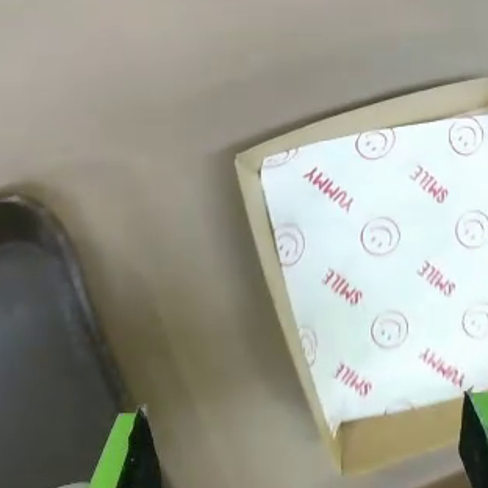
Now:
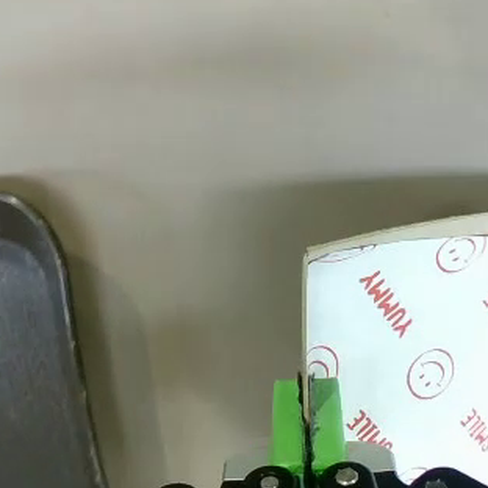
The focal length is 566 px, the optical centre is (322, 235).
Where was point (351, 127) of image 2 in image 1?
[280, 70]
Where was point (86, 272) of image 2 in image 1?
[89, 250]
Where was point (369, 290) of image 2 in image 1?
[313, 181]
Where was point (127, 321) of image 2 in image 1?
[133, 283]
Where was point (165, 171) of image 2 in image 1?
[135, 146]
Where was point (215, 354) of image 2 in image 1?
[214, 291]
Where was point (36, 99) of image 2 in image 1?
[14, 117]
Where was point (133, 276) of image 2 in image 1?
[129, 242]
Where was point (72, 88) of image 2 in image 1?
[42, 99]
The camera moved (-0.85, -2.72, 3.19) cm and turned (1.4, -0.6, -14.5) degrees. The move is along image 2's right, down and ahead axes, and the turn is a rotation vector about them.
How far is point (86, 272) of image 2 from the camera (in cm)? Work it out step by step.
Same point in image 1: (89, 250)
Lens distortion: too large to triangulate
Estimated depth ≈ 20.2 cm
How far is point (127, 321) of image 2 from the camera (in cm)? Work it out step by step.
Same point in image 1: (133, 283)
Lens distortion: too large to triangulate
Estimated depth ≈ 20.6 cm
